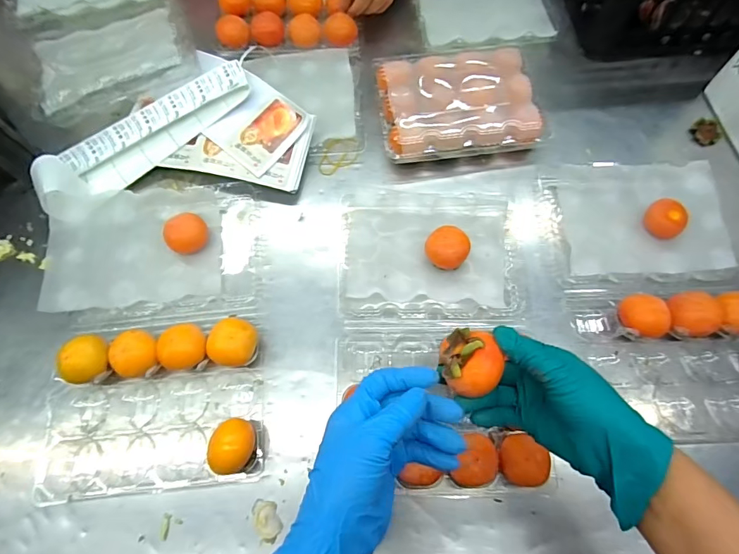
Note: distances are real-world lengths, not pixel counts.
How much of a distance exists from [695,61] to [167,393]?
0.89 meters

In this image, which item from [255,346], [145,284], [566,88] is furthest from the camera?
[566,88]

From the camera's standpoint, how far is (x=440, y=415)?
316 mm

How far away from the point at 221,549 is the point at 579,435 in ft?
1.18

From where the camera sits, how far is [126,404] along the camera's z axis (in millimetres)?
489

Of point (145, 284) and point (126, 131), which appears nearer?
point (145, 284)

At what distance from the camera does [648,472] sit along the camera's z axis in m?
0.28

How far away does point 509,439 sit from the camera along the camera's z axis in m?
0.43

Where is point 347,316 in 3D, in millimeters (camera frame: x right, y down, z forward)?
(-24, 46, 501)

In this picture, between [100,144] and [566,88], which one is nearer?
[100,144]

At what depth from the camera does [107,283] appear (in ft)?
1.72

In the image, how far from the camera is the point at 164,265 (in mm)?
538

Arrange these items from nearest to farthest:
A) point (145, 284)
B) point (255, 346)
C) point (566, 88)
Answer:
point (255, 346)
point (145, 284)
point (566, 88)

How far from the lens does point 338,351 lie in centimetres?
48.0

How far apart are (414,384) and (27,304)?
48.2cm

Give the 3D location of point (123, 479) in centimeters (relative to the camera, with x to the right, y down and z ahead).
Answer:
(-25.6, 21.2, 46.1)

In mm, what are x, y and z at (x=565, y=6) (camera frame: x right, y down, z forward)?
(320, -440, 687)

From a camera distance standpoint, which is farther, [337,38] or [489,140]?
[337,38]

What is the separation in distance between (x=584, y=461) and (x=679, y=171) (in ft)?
1.43

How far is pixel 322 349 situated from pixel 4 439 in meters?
0.35

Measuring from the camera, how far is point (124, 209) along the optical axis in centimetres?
55.4

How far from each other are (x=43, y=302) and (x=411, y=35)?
615 mm

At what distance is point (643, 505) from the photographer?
27.8cm
